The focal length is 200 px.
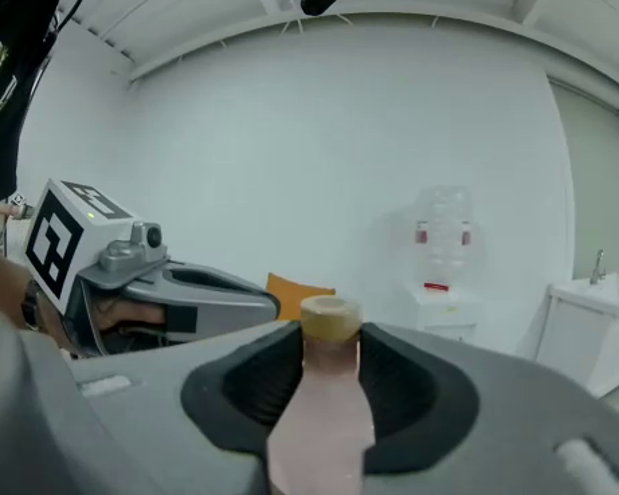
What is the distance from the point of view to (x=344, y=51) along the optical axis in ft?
3.38

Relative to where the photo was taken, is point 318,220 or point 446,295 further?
point 318,220

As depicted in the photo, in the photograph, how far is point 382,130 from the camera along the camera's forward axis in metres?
1.02

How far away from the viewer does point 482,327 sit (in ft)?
3.10

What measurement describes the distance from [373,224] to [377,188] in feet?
0.69

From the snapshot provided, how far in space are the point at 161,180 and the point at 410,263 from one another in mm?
2030

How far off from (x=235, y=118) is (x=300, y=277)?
48.56 inches

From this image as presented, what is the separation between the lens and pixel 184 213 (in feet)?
4.71

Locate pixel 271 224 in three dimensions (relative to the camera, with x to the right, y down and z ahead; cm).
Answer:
(-23.7, -14.1, 124.3)

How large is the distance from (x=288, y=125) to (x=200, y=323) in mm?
1356

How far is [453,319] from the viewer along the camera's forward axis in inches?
28.22

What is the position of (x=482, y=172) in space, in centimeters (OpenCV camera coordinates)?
(101.1, -41.9, 88.3)

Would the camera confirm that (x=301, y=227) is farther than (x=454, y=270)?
Yes

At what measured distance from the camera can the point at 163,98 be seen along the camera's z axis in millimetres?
1496

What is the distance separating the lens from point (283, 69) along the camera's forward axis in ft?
3.79

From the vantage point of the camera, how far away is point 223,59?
1.29m

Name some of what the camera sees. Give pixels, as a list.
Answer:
- container [318, 423]

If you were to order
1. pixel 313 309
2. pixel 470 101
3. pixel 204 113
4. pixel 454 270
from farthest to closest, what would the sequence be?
pixel 204 113, pixel 470 101, pixel 454 270, pixel 313 309
